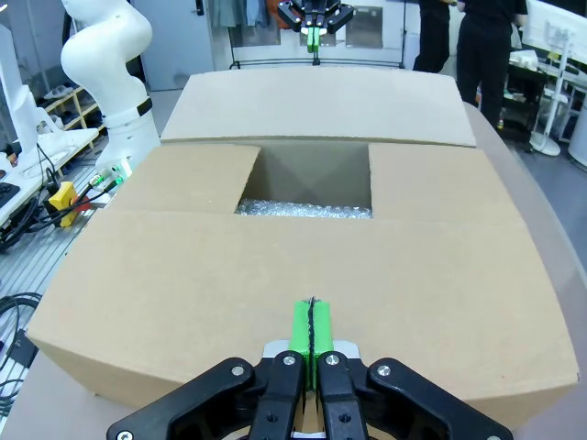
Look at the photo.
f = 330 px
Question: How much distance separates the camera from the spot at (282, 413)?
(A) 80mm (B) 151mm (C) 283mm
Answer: (A)

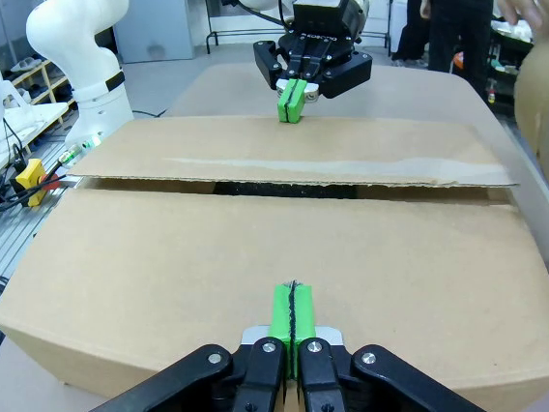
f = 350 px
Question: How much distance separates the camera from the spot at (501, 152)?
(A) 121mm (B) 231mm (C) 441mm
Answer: (C)

